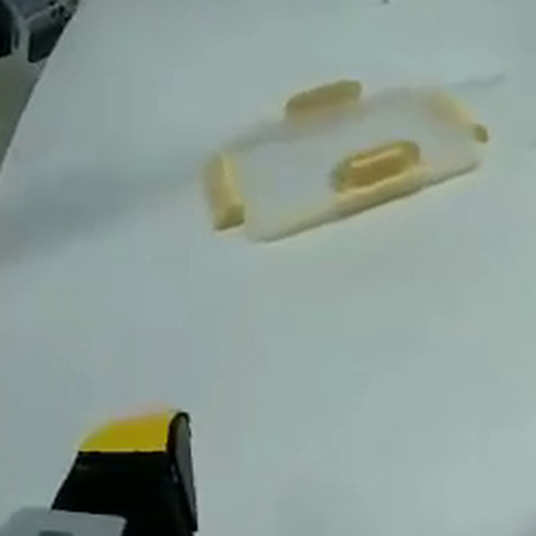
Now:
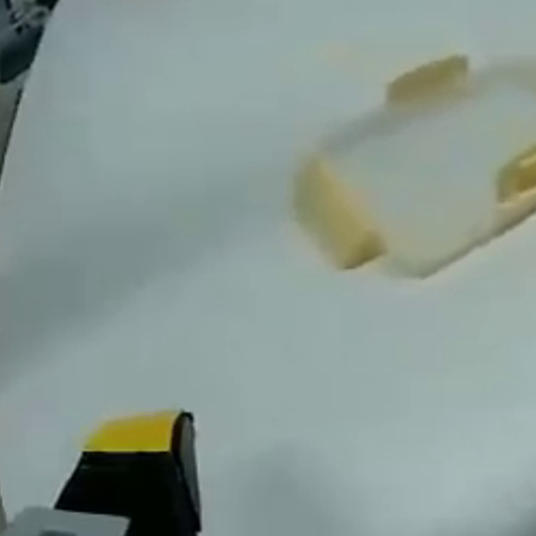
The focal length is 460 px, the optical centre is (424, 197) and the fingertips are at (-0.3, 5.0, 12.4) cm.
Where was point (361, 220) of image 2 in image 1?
[234, 197]
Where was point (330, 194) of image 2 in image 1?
[222, 178]
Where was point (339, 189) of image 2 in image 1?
[228, 175]
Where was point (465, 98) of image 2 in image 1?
[351, 116]
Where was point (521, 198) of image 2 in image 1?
[358, 192]
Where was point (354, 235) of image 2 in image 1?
[225, 207]
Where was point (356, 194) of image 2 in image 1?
[237, 179]
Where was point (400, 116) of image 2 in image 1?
[294, 126]
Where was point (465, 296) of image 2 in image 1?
[289, 259]
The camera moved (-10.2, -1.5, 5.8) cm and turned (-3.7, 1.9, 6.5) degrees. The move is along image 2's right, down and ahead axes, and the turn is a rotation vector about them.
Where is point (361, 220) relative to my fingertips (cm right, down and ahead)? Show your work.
Match in image 1: (234, 197)
Lens distortion: too large to triangulate
Depth by eye: about 21.9 cm
Right of the camera = (x - centre x) * depth / focal length = (361 - 424) * 21.9 / 460 = -3.0 cm
Down from the camera = (y - centre y) * depth / focal length = (220 - 197) * 21.9 / 460 = 1.1 cm
From the fingertips = (right, down, depth) - fingertips = (-3.0, 1.1, 21.9) - (-0.3, 5.0, 12.4) = (-2.7, -3.9, 9.5) cm
Is that point where the fingertips would close? no
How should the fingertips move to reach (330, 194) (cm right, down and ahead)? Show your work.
Match in image 1: (222, 178)
Lens distortion: too large to triangulate
Depth by eye: about 23.1 cm
Right of the camera = (x - centre x) * depth / focal length = (330 - 424) * 23.1 / 460 = -4.7 cm
Down from the camera = (y - centre y) * depth / focal length = (194 - 197) * 23.1 / 460 = -0.2 cm
From the fingertips = (right, down, depth) - fingertips = (-4.7, -0.2, 23.1) - (-0.3, 5.0, 12.4) = (-4.4, -5.2, 10.7) cm
Is that point where the fingertips would close? no
